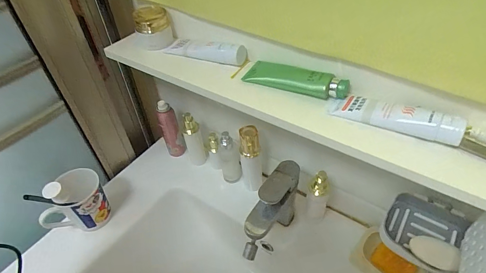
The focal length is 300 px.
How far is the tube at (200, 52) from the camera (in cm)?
51.9
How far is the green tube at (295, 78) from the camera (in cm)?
44.8
